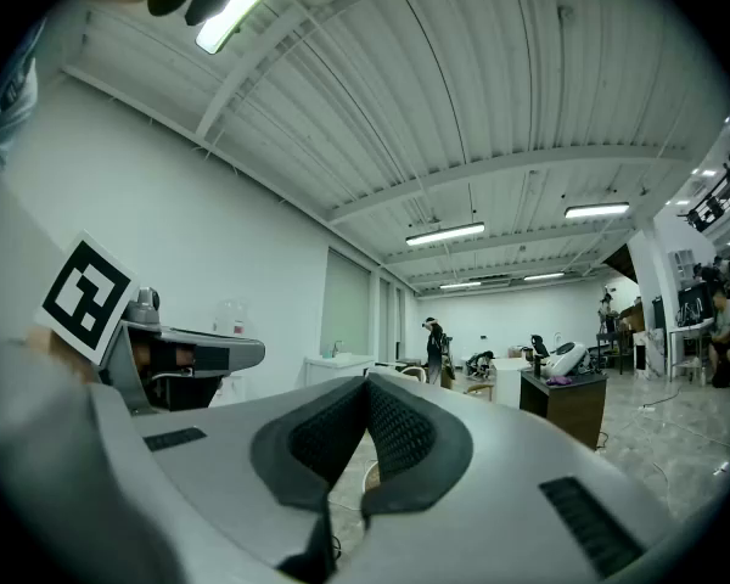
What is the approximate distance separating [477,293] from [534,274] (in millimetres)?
1651

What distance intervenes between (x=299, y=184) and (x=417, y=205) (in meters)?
1.596

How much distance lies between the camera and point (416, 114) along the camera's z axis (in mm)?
1147

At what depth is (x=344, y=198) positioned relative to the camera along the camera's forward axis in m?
2.305

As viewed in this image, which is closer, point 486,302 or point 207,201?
point 207,201

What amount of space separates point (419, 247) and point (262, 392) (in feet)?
11.468

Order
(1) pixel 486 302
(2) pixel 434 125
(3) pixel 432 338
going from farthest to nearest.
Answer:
(1) pixel 486 302 → (3) pixel 432 338 → (2) pixel 434 125

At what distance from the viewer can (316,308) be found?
8.167ft

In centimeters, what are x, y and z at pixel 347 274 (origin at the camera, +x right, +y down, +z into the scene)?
(-32.9, -32.7, 338.8)

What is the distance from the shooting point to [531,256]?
3.377 meters

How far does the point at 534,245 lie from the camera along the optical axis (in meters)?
2.914

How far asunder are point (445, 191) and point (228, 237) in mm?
2554

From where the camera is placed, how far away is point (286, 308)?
2077 millimetres

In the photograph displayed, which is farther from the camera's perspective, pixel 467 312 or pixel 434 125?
pixel 467 312

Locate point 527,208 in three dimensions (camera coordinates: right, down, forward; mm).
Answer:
(2426, -1213, 2032)

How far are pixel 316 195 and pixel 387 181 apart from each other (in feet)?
3.128

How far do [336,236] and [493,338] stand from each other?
483.3 centimetres

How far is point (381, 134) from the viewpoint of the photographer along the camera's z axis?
1374 millimetres

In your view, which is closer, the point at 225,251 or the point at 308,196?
the point at 225,251

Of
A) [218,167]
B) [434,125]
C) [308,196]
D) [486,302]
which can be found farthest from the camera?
[486,302]

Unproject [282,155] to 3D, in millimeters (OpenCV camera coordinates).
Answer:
(-889, -1450, 1578)

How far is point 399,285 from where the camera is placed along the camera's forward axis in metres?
5.020

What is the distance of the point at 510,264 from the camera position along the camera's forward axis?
12.745 ft
